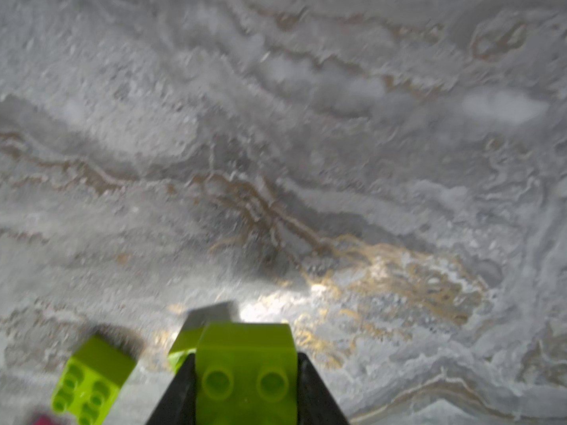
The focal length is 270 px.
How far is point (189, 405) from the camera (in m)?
0.075
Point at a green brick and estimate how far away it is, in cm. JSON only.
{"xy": [98, 368], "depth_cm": 14.5}
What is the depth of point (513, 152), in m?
0.117
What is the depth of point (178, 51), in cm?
12.4
